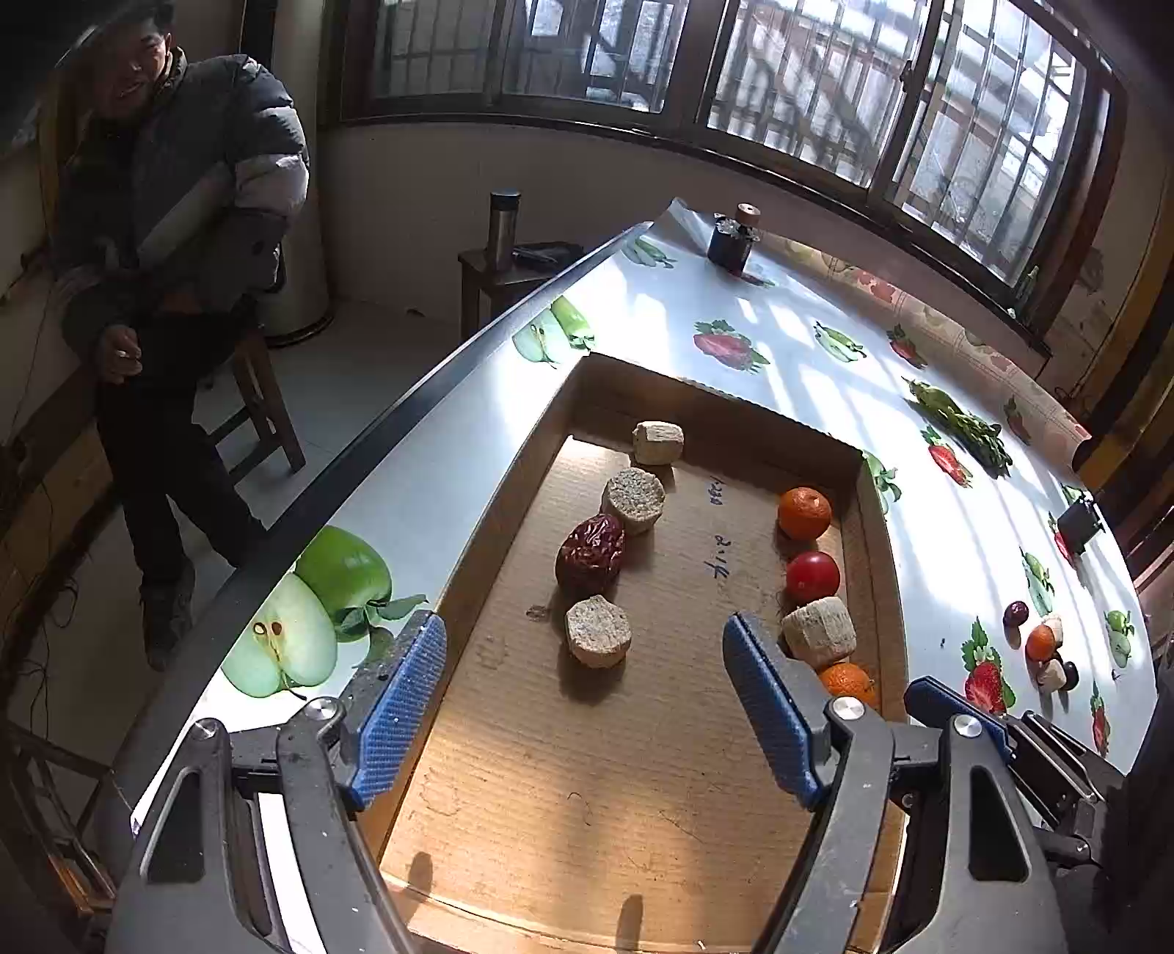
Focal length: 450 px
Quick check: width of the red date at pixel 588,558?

Just about 2.8 cm.

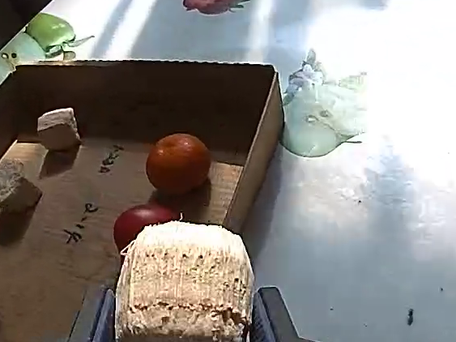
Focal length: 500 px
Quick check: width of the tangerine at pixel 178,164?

Just about 3.4 cm.

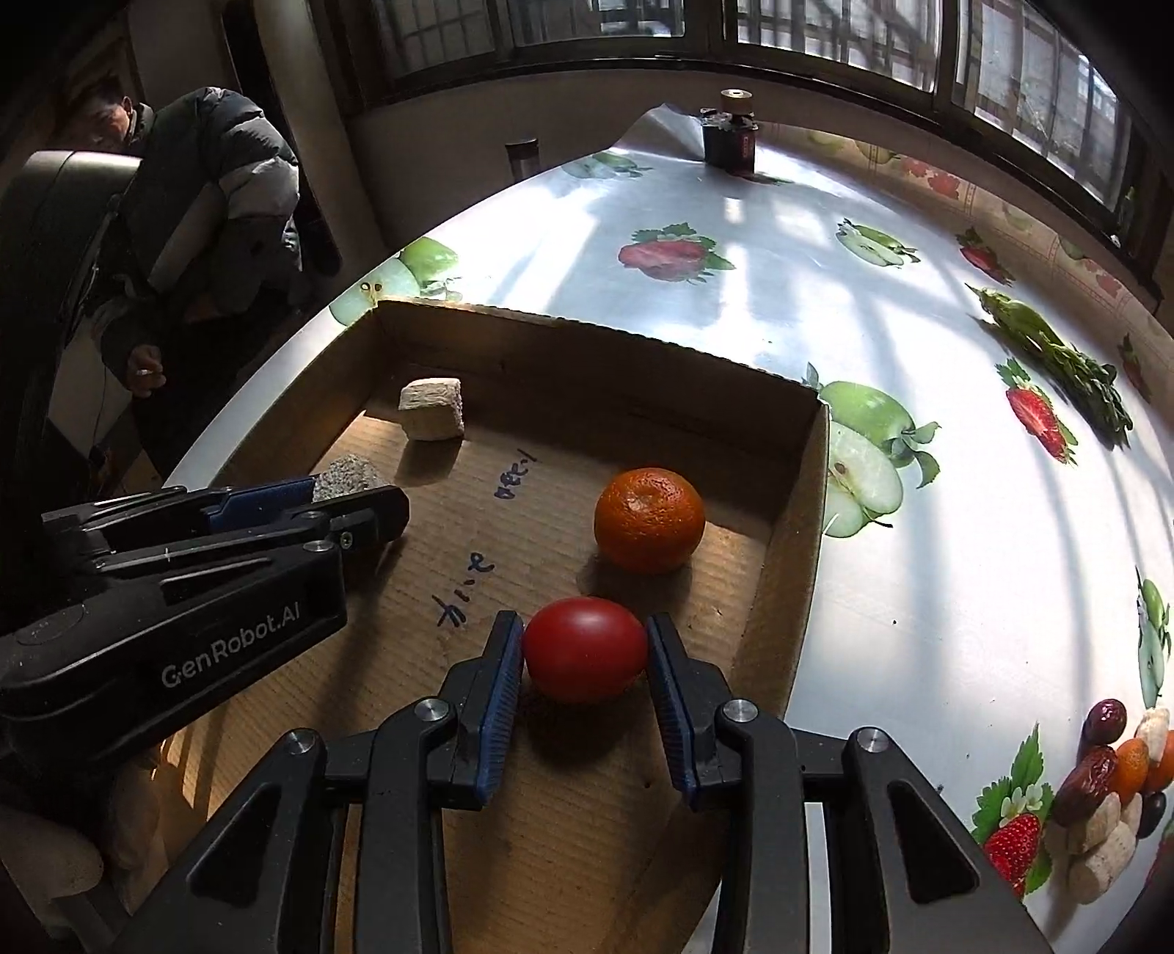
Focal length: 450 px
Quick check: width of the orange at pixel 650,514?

Just about 3.2 cm.

